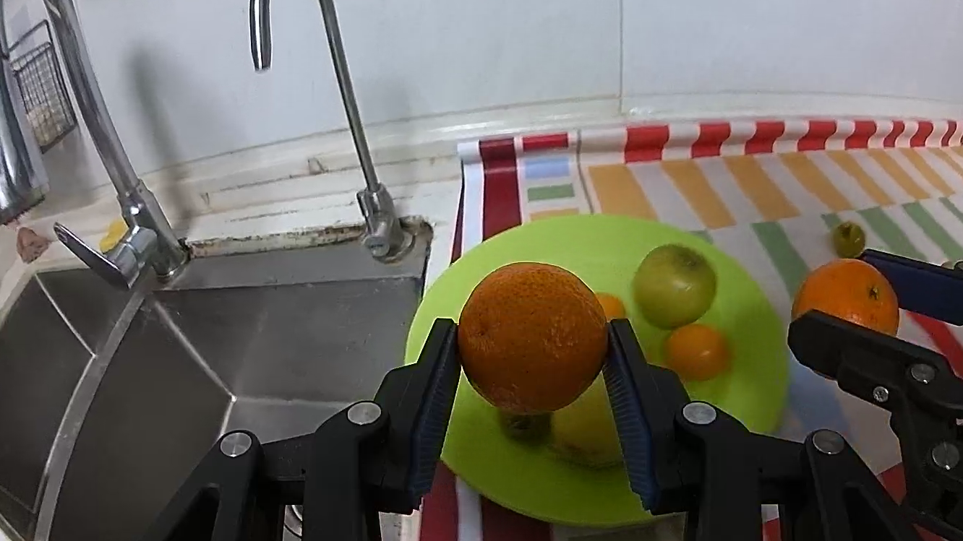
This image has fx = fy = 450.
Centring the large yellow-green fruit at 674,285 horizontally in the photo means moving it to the left.
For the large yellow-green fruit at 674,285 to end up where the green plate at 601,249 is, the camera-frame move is 2.9 cm left, 1.5 cm up and 7.5 cm forward.
